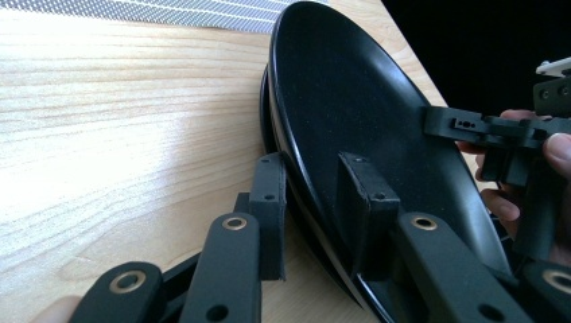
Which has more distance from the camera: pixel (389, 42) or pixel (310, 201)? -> pixel (389, 42)
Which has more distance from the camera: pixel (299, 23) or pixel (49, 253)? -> pixel (299, 23)
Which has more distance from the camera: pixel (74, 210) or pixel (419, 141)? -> pixel (419, 141)
